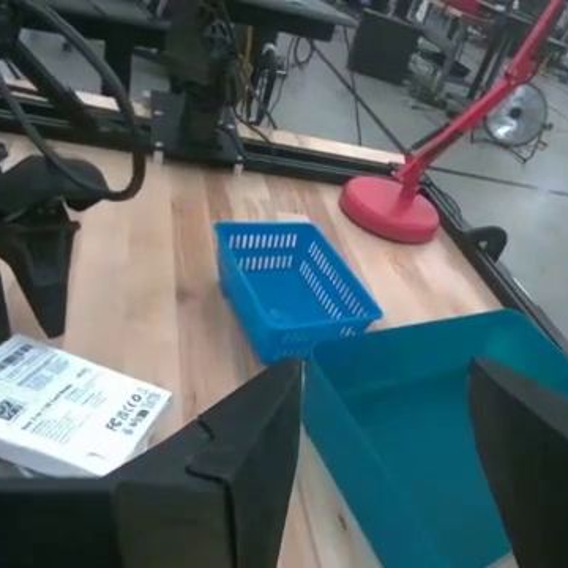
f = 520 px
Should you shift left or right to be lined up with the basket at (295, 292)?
left
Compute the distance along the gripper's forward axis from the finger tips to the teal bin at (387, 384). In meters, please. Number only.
0.311
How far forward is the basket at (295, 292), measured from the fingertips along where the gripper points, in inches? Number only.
16.1
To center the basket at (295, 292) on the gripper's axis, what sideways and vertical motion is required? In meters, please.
0.056 left, 0.140 down
